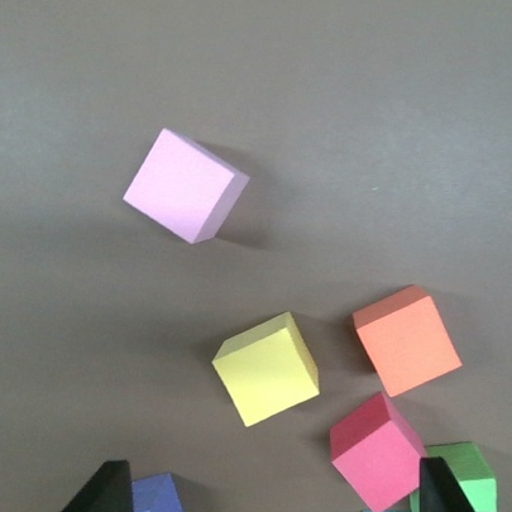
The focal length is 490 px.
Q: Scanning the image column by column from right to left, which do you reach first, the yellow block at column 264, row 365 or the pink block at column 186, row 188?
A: The yellow block
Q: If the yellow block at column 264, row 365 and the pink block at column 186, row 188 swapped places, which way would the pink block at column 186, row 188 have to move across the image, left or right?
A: Right
